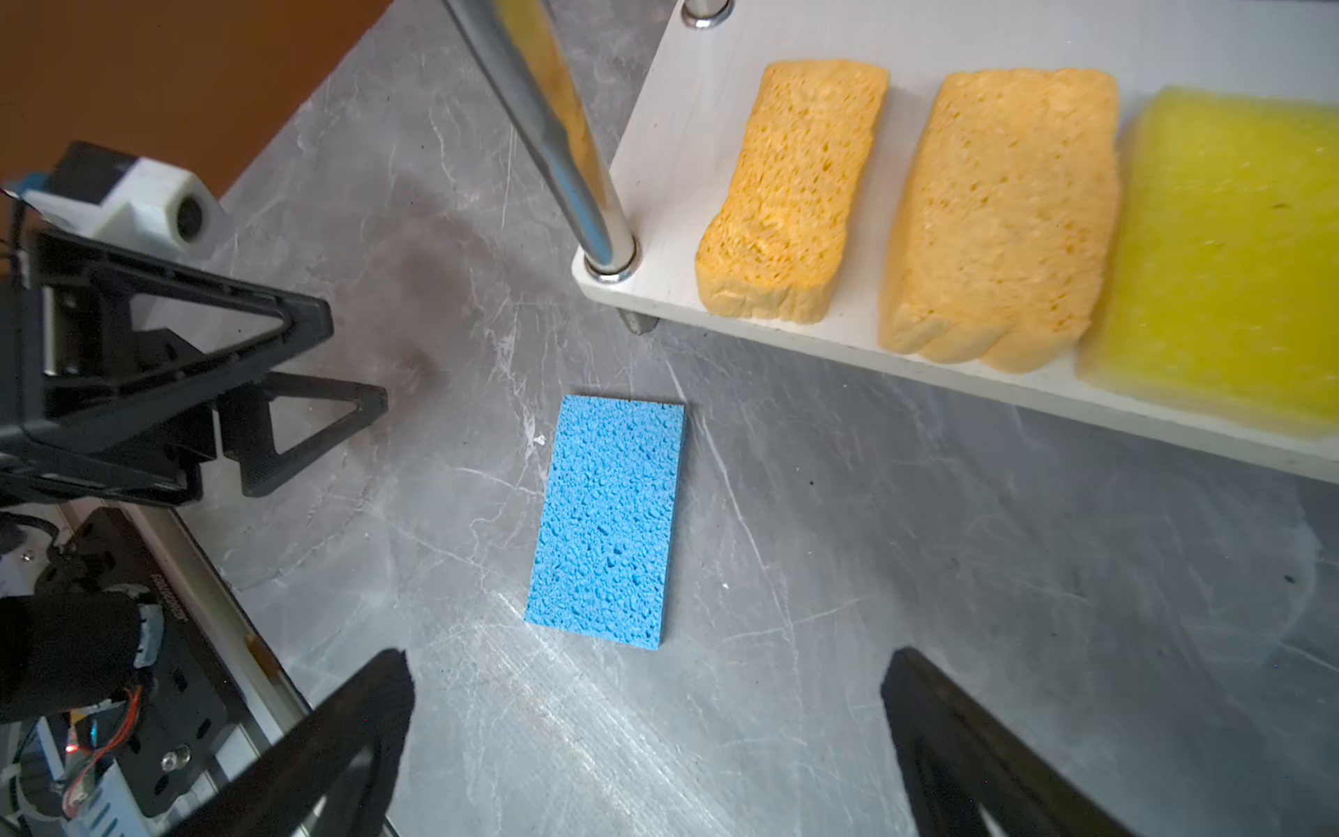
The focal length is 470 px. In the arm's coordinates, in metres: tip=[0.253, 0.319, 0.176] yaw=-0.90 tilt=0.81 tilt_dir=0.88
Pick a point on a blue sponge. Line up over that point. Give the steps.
Blue sponge: pixel (602, 553)
Spot straight below the gripper: (717, 611)
Offset right in the image ≈ -0.059 m
Offset up in the image ≈ 0.028 m
Image right, in the arm's axes = (cos(yaw), sin(yaw)) = (cos(-0.90), sin(-0.90)) = (0.622, -0.783)
Image up, in the arm's axes = (-sin(yaw), cos(yaw)) = (0.783, 0.622)
Move = offset right × image right + offset up × image up = -0.059 × (0.622, -0.783) + 0.028 × (0.783, 0.622) = (-0.015, 0.064) m
New position = tip + move = (0.253, 0.319) + (-0.015, 0.064) = (0.238, 0.383) m
Distance to move = √((-0.015)² + 0.064²) = 0.066 m
Already lined up (within 0.02 m)? 0.066 ≥ 0.02, so no
